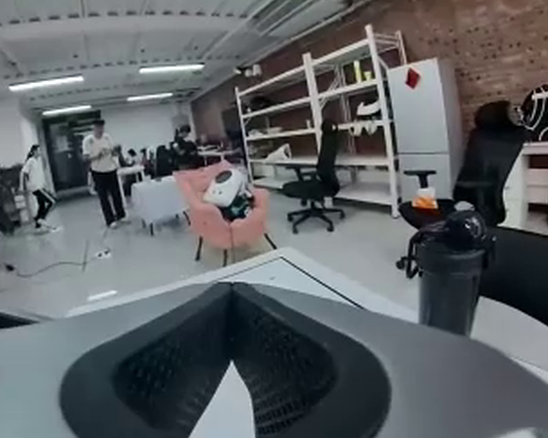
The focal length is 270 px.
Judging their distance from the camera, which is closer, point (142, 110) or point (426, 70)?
point (426, 70)

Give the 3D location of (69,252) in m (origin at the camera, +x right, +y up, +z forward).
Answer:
(-2.532, -0.544, 2.939)

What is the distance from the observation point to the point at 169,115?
17.518 feet

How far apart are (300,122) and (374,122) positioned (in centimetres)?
185.7

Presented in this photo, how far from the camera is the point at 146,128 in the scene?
511.1 cm

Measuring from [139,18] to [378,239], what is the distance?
3669 mm

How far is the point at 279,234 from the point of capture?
297.3cm

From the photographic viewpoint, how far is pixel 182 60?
4468 mm

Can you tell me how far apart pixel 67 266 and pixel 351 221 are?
3.143 meters

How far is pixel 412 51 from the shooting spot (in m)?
2.557

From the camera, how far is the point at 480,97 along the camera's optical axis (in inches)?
87.76

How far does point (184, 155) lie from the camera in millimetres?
4752

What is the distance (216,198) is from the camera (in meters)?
2.266

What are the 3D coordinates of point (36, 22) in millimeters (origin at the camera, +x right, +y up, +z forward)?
(-2643, 2064, 1812)

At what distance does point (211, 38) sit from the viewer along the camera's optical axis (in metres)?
3.757

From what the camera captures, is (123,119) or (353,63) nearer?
(353,63)

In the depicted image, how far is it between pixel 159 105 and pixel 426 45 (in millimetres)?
5063

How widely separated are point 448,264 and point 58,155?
6.711 m

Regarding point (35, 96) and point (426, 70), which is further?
point (35, 96)

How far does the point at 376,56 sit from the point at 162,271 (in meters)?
2.913

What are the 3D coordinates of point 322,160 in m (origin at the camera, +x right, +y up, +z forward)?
(0.528, 0.609, 2.882)

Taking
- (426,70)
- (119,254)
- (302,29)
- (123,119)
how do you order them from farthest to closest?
(123,119) → (302,29) → (119,254) → (426,70)

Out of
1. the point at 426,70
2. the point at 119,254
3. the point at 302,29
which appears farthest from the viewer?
the point at 302,29
